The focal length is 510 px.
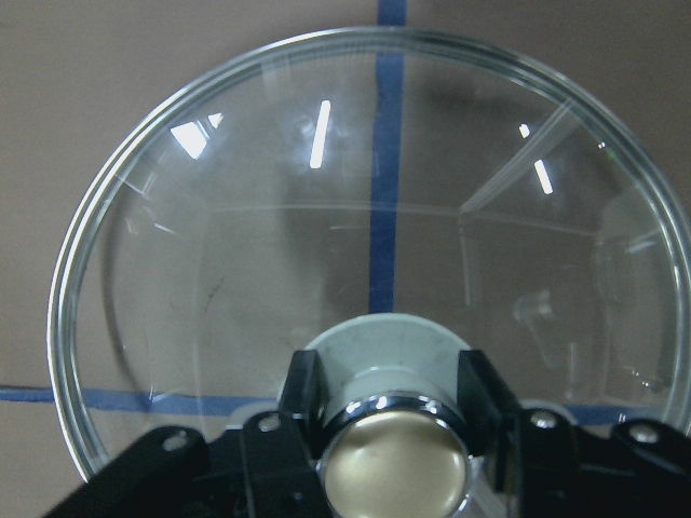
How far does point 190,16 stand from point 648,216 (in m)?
0.183

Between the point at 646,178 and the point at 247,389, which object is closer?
the point at 646,178

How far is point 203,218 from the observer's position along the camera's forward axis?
0.196 metres

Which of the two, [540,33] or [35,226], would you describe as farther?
[35,226]

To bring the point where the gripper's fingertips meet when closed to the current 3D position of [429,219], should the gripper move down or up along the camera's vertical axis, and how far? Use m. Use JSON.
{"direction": "up", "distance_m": 0.053}

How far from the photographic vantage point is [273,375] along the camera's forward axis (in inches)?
8.60

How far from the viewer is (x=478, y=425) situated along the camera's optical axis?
13.7 centimetres

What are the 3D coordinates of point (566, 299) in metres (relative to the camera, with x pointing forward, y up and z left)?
(0.202, -0.017, -0.085)

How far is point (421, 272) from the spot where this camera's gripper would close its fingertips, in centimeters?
5.8

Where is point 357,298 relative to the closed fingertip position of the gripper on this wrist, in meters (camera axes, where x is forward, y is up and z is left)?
(0.049, 0.022, 0.010)

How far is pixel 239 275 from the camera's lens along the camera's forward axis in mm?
205

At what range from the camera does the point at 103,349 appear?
0.705ft

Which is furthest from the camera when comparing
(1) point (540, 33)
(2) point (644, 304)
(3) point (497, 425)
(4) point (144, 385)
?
(4) point (144, 385)

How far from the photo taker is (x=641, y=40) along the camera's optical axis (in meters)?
0.177

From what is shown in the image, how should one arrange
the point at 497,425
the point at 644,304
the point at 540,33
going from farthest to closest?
the point at 644,304, the point at 540,33, the point at 497,425

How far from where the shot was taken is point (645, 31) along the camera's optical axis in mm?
176

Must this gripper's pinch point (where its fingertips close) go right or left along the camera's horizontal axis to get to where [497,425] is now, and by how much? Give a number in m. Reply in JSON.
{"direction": "right", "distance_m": 0.023}

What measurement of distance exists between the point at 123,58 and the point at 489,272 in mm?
161

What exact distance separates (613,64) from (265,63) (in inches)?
4.91

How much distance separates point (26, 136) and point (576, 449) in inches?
8.37

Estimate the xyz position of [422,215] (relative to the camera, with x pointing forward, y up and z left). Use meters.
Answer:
(0.198, 0.016, -0.027)

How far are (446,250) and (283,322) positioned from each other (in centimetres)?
7.3

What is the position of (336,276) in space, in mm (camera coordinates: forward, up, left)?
(206, -8, 7)

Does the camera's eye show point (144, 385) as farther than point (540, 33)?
Yes

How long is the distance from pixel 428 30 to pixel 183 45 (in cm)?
8.8

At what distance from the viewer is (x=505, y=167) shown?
0.188m

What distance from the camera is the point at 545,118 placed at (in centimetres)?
18.1
